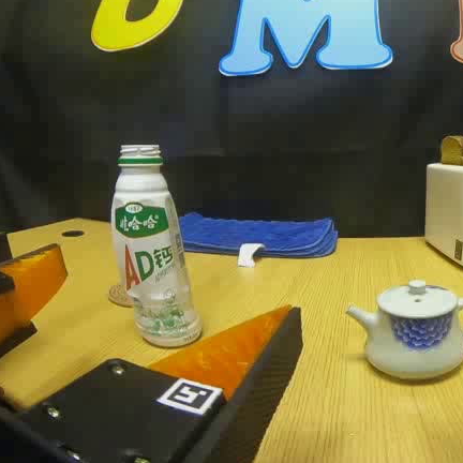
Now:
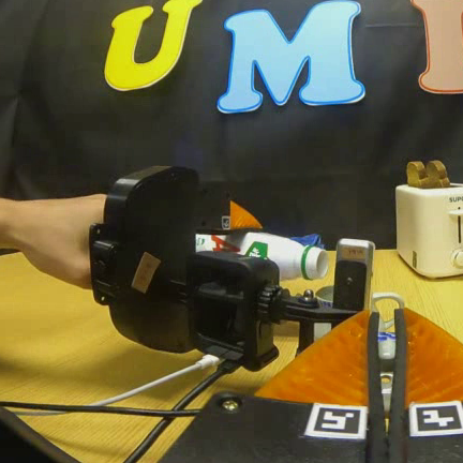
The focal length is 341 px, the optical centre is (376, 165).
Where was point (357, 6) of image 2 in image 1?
out of view
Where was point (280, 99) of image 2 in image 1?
[293, 61]
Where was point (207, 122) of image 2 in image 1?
[206, 87]
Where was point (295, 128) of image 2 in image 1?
[309, 95]
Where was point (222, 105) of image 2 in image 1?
[224, 67]
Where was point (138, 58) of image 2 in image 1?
[131, 16]
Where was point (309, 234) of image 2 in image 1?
[320, 218]
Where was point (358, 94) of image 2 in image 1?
[385, 59]
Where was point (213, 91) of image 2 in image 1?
[215, 52]
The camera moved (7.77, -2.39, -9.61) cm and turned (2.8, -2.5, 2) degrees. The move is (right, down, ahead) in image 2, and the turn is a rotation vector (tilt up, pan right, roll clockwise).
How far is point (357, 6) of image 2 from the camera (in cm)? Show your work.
Match in image 1: out of view, so can't triangulate
Depth by eye ≈ 78.7 cm
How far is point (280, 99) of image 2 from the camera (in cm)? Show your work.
Match in image 1: (293, 61)
Lens distortion: too large to triangulate
Depth by eye ≈ 75.4 cm
